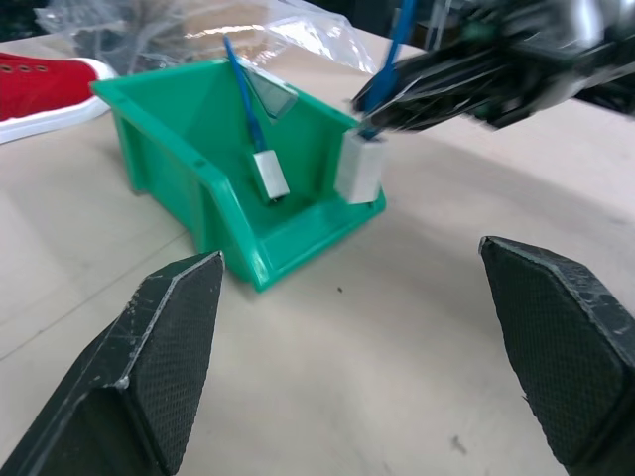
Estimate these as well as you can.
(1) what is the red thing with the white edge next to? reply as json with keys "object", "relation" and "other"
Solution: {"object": "red thing with white edge", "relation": "next to", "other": "green bin"}
(2) Give me the depth of the white coupler near (359, 167). Measure in cm. Reply in plain English.
Solution: Looks like 22.6 centimeters.
(3) Please determine whether the spot at (444, 77) is closer to the camera than the spot at (70, 109).
Solution: Yes.
(4) Which is closer to where the photo was taken from, the spot at (467, 96) or the spot at (324, 133)? Reply in plain English.
Solution: The spot at (467, 96) is closer.
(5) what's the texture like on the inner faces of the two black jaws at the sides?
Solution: they have a fine, mesh-like texture.
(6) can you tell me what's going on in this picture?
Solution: a dark, blurry robot gripper is holding a blue cable with a white end by an open green bin that has a similar piece inside, with a red shoe and clear plastic nearby on a pale surface.
